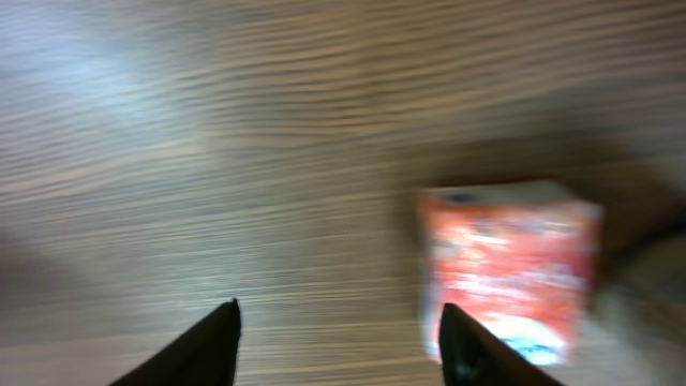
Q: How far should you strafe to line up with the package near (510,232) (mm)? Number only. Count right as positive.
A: 64
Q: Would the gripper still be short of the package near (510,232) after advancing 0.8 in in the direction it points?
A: yes
